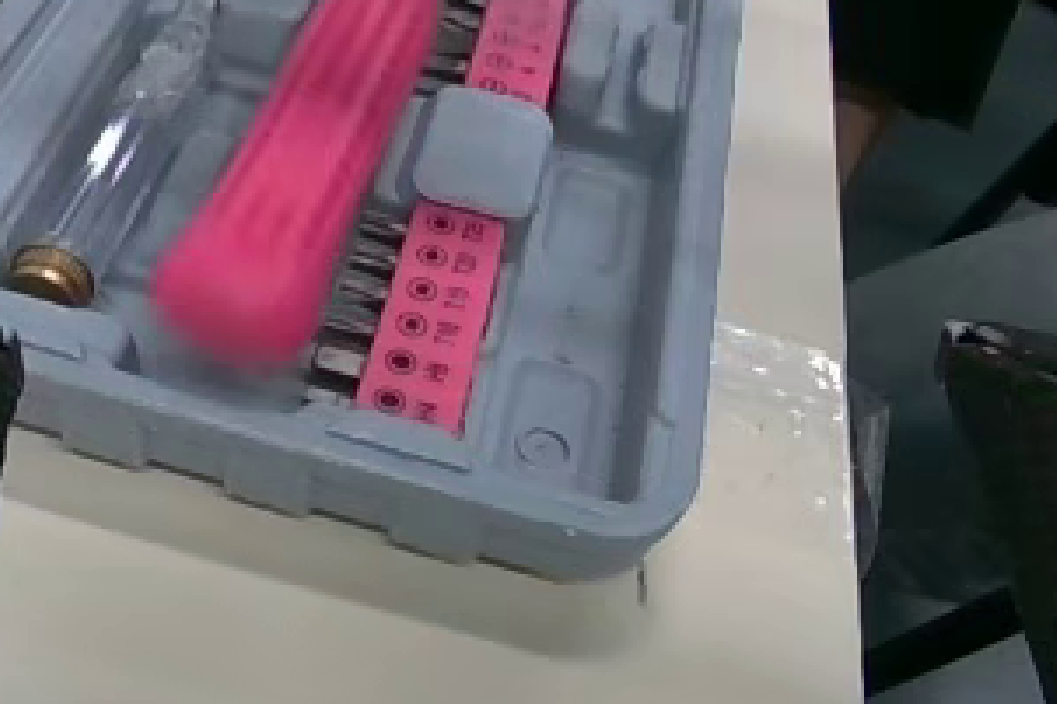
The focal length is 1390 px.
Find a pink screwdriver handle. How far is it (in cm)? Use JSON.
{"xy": [246, 274], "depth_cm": 20.3}
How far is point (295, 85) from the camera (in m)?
0.242
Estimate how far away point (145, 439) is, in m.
0.205
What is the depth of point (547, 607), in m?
0.207
